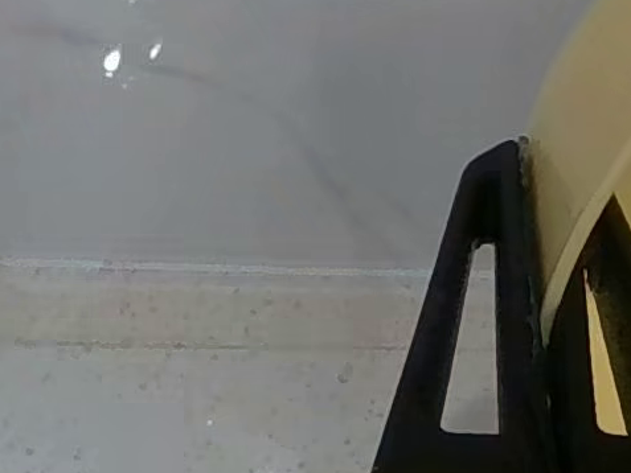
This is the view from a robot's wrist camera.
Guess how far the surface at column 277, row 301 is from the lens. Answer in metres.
approx. 0.501 metres

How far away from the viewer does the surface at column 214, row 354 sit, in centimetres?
approx. 50.9 centimetres

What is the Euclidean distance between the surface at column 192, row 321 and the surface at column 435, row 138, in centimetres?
approx. 17.4 centimetres

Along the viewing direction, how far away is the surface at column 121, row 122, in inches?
approx. 18.1 inches

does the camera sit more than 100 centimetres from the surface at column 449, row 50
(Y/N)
N

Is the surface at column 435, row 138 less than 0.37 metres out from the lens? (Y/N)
N

